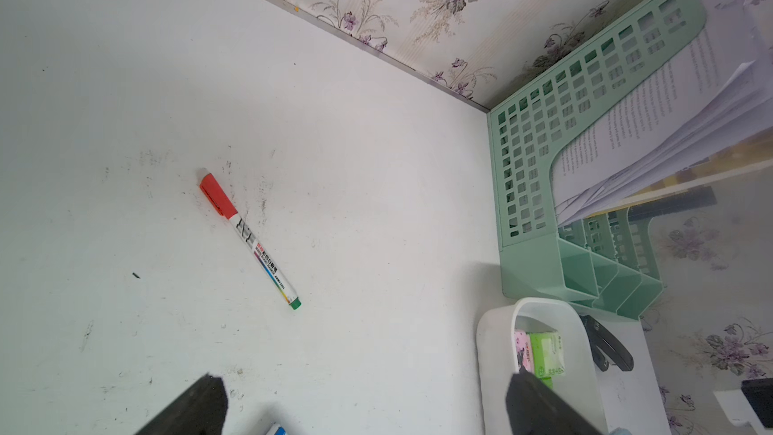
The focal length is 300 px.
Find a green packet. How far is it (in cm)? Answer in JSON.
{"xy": [548, 350], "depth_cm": 41.3}
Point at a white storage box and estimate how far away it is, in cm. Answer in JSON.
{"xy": [539, 315], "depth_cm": 43.9}
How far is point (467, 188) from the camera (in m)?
0.479
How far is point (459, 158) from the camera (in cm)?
49.1
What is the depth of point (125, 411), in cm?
21.3
